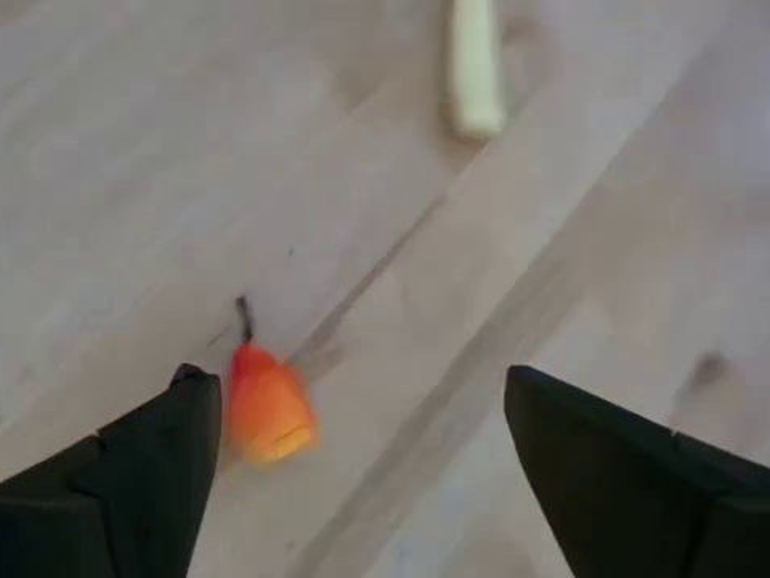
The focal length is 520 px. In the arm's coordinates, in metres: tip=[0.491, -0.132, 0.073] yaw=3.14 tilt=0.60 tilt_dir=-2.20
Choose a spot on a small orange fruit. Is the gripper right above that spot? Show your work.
Small orange fruit: at (267, 407)
Spot straight below the gripper: (286, 378)
Error right in the picture ≈ -0.007 m
Error up in the picture ≈ -0.007 m
Picture right, in the arm's axes = (cos(yaw), sin(yaw)) = (cos(3.14), sin(3.14)) = (-1.000, 0.002)
Picture up, in the arm's axes = (-sin(yaw), cos(yaw)) = (-0.002, -1.000)
Move = error right · picture right + error up · picture up = -0.007 · (-1.000, 0.002) + (-0.007) · (-0.002, -1.000) = (0.007, 0.007) m
Goal = tip + move = (0.491, -0.132) + (0.007, 0.007) = (0.498, -0.125) m
Length of the move = √(0.007² + 0.007²) = 0.010 m
Lined up (within 0.02 m)? 0.010 < 0.02, so yes
